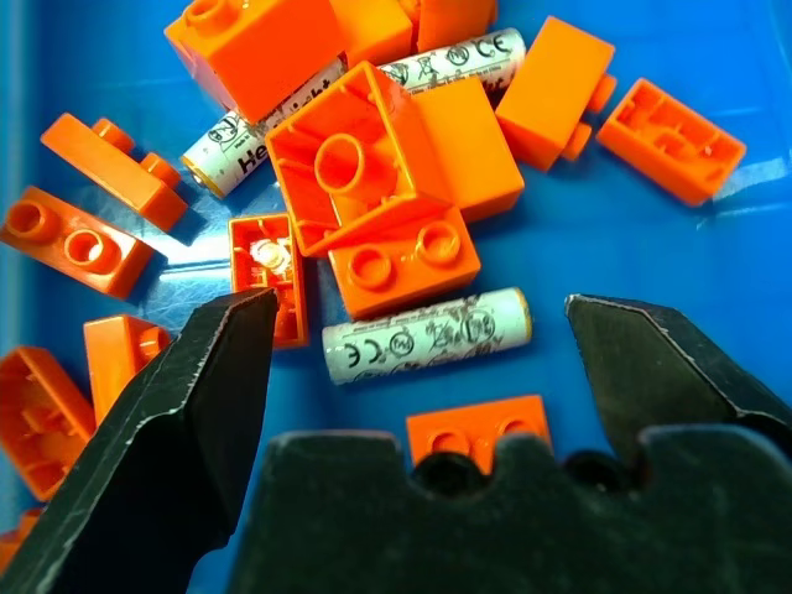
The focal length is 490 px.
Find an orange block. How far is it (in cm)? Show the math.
Pixel: (45, 228)
Endpoints: (61, 271), (90, 214)
Apparent size = √((90 - 61)² + (271 - 214)²) = 64 px
True size ≈ 1.4 cm
Depth = focal length × true size / apparent size = 490 × 1.4 / 64 = 10.7 cm
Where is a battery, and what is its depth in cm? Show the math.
Pixel: (488, 322)
Endpoints: (326, 358), (529, 314)
Apparent size = √((529 - 326)² + (358 - 314)²) = 208 px
True size ≈ 4.5 cm
Depth = focal length × true size / apparent size = 490 × 4.5 / 208 = 10.6 cm
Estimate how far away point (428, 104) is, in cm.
11.5
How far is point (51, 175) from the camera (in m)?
0.12
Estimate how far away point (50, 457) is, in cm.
10.1
